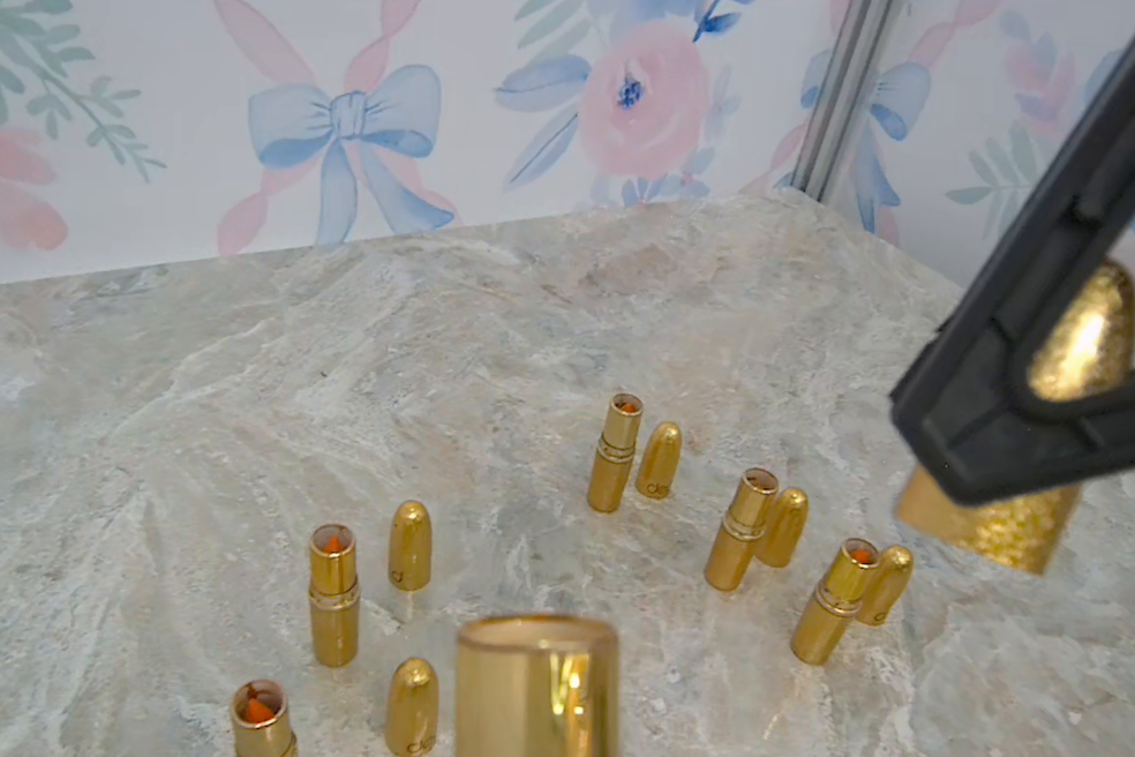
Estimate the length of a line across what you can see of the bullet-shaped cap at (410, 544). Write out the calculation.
Physical span ~ 4.1 cm
Opposite edges: (410, 501), (410, 592)
Span in the image = 592 - 501 = 91 px
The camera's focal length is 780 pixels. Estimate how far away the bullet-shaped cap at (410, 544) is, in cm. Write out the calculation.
Depth = focal length * physical span / span in the image = 780 * 4.1 / 91 = 35.1 cm
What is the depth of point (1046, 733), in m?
0.344
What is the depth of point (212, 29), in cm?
48.4
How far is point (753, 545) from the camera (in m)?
0.367
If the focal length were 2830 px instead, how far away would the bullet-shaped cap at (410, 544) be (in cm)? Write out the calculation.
Depth = focal length * physical span / span in the image = 2830 * 4.1 / 91 = 127.5 cm
